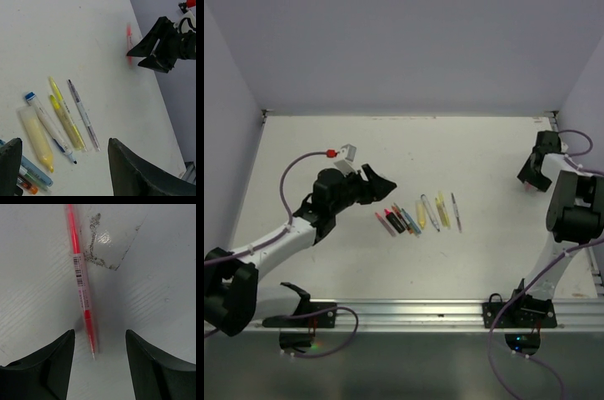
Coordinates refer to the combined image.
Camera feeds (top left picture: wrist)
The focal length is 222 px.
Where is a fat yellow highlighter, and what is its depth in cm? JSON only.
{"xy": [37, 141], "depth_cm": 31.8}
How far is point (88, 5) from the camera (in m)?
0.53
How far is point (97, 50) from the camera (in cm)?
50.5
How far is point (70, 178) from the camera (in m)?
0.36
